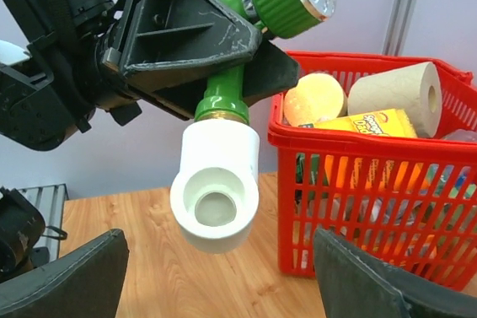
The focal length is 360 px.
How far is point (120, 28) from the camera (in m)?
0.215
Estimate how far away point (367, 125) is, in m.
0.419
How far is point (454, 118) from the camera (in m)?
0.587
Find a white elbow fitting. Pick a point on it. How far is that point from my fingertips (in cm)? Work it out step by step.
Where the fingertips would meet: pixel (209, 239), depth ≈ 14.9 cm
White elbow fitting: pixel (213, 189), depth ≈ 14.1 cm
Forward = object depth − fingertip depth = 14.1 − 14.9 = -0.8 cm
Right of the fingertips ≈ 0.2 cm
Down from the fingertips ≈ -2.0 cm
Straight-line distance = √(forward² + right² + down²) = √((-0.8)² + 0.2² + (-2.0)²) = 2.2 cm
